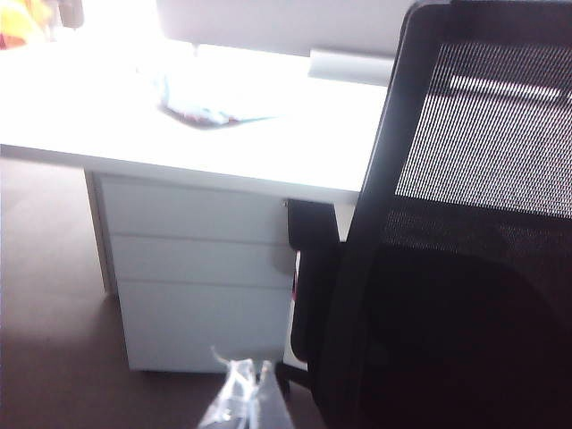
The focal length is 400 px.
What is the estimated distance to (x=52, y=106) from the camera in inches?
26.35

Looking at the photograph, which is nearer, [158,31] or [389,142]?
[389,142]

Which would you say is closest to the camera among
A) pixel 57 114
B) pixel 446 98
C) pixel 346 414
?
pixel 446 98

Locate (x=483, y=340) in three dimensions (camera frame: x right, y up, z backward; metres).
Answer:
(0.247, -0.162, -0.529)

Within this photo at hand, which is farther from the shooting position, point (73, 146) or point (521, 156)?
point (73, 146)

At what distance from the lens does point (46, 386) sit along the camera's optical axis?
107.6 centimetres

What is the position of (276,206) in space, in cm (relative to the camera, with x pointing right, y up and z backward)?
(-3.6, 1.8, -85.2)

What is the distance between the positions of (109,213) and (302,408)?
748 millimetres

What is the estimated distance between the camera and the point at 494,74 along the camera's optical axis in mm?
357

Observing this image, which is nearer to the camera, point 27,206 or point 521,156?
point 521,156

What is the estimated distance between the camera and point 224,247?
2.989 ft

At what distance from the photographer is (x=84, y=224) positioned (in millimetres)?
1691

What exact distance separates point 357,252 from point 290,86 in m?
0.582

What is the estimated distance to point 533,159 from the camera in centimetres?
40.7

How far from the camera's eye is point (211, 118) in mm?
652

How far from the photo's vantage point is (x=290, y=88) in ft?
3.030

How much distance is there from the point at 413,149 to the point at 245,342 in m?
0.810

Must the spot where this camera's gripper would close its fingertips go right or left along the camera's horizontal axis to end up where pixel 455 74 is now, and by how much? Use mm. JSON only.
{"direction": "right", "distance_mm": 153}

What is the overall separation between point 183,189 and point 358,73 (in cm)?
55.1

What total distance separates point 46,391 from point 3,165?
1.460 m

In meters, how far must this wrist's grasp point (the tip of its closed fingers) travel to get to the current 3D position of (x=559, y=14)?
0.364

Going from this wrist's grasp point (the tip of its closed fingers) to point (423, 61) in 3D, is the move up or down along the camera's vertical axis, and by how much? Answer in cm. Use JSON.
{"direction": "up", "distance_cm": 17.4}

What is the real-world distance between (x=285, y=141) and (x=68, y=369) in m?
0.947

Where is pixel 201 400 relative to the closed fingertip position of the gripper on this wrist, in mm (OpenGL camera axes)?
(-235, -454, -988)

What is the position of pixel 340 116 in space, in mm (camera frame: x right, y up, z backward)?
(89, 191, -781)

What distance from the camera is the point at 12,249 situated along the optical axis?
4.973 ft

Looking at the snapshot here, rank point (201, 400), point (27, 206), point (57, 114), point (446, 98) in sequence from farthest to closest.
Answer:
point (27, 206) > point (201, 400) > point (57, 114) > point (446, 98)
